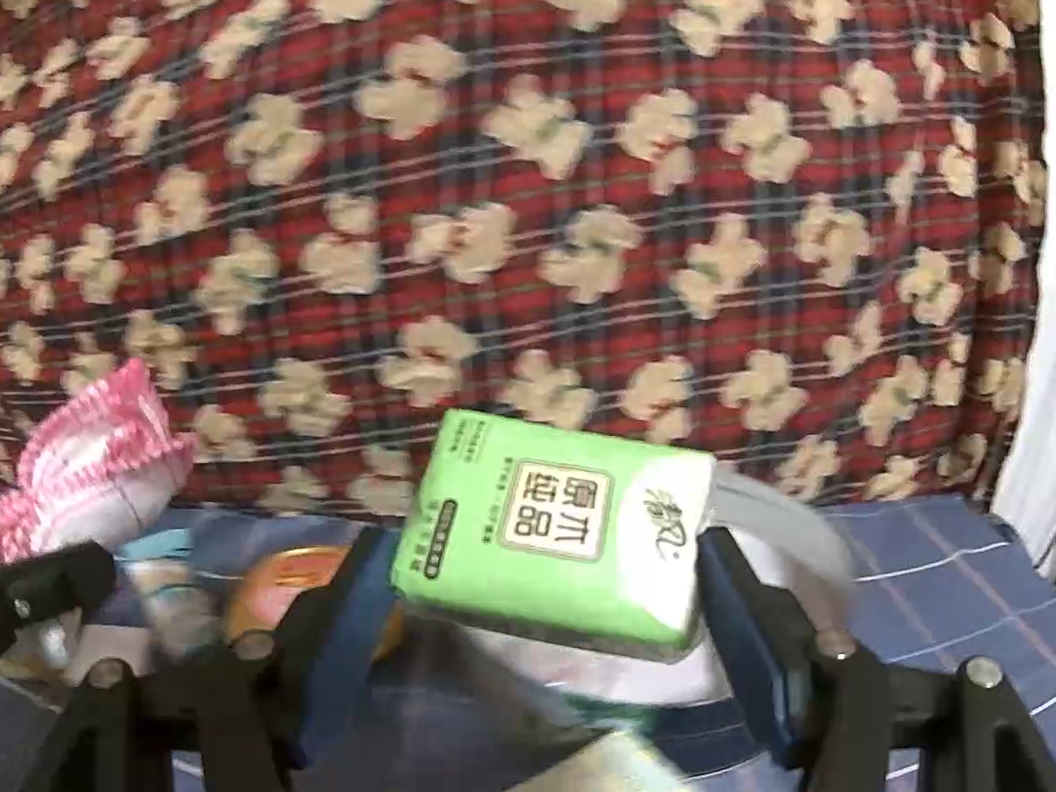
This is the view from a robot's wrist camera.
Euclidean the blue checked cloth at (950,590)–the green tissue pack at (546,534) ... 0.431 m.
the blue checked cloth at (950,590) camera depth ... 0.344 m.
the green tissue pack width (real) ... 0.062 m.
